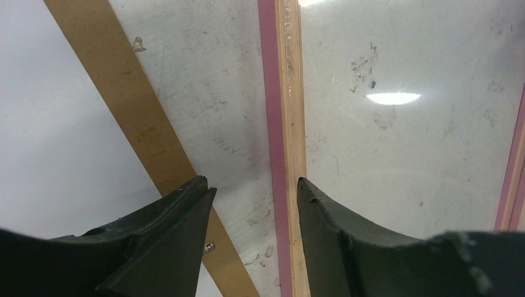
- Would you say the brown backing at column 86, row 20 is less than 200 mm from the gripper's fingertips?
A. Yes B. No
- A. Yes
